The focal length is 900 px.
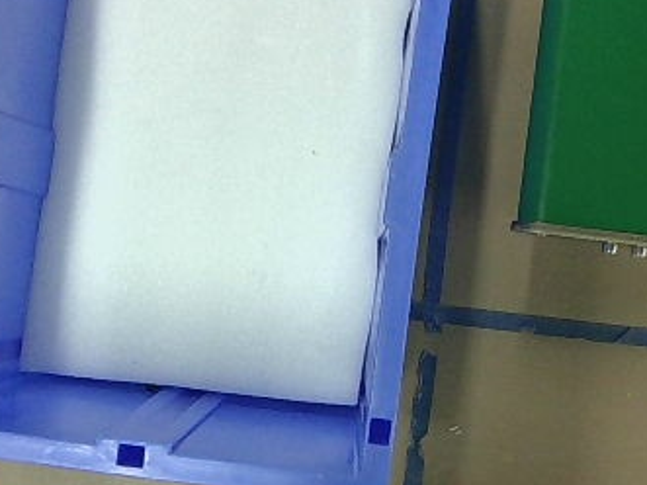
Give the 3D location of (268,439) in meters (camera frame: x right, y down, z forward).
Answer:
(-0.024, 0.086, 0.393)

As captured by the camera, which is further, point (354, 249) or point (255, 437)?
point (354, 249)

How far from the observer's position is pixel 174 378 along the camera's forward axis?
0.46 meters

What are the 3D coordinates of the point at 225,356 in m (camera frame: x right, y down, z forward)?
(-0.049, 0.058, 0.455)

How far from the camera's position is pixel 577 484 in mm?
477

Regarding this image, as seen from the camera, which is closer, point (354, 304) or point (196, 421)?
point (196, 421)

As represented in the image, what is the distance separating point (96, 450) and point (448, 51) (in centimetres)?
27.6

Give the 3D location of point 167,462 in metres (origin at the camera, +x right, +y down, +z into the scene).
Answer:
(-0.061, 0.086, 0.351)

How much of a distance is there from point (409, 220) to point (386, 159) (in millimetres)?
112

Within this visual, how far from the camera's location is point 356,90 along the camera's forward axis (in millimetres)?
458

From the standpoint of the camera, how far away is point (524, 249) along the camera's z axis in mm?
482

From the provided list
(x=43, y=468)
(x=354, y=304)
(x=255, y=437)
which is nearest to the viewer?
(x=255, y=437)

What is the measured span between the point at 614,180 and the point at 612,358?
115 millimetres

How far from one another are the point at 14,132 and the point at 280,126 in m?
0.13

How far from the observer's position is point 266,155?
0.46 metres

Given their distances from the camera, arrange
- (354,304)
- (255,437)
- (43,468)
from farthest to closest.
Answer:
1. (43,468)
2. (354,304)
3. (255,437)

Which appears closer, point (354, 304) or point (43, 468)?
point (354, 304)

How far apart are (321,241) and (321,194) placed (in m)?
0.02

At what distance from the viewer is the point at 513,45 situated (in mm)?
485

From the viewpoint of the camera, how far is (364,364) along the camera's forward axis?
45.7 cm

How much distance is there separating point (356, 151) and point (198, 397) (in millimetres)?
147

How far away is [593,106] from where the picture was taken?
412mm

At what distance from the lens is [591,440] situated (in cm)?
47.7
